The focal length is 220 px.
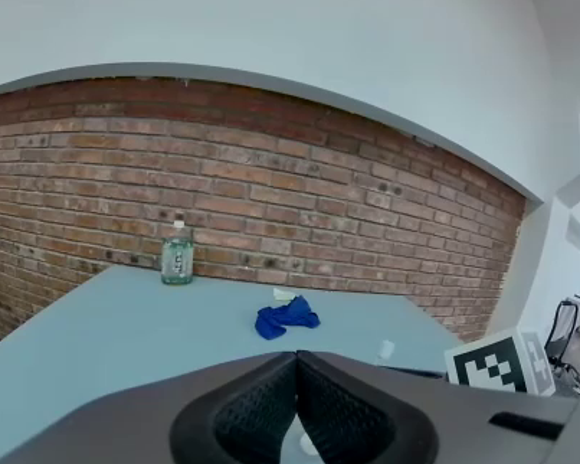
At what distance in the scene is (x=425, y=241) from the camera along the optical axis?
0.895 meters

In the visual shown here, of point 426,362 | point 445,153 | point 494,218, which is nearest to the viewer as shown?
point 426,362

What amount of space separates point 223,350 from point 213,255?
0.408 m

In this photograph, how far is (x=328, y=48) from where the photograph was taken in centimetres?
57.2

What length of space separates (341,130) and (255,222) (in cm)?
46.4

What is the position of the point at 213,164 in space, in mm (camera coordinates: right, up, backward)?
(-260, 231, -715)

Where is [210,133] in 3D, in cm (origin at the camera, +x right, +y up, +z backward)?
(-26.9, 33.9, -69.4)

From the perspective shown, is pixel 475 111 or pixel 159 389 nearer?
pixel 159 389

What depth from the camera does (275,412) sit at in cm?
7.8

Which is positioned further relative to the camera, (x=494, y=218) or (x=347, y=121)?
(x=494, y=218)

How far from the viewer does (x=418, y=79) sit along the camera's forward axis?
628 mm

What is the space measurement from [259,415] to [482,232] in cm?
138.8

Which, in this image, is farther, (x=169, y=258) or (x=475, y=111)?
(x=475, y=111)

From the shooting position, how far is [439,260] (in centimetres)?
92.7

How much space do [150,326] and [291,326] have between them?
35.6 cm

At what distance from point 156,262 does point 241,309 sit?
1.299 feet

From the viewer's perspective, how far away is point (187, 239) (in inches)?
26.61

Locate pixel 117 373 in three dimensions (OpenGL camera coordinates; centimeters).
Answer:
(-31.2, -24.6, -28.2)

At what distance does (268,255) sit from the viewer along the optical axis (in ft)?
2.605

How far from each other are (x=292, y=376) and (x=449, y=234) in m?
1.131

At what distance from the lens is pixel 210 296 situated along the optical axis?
0.641 m

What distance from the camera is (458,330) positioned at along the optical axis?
1.056m

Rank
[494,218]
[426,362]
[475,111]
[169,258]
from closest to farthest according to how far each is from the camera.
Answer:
[426,362] < [169,258] < [475,111] < [494,218]
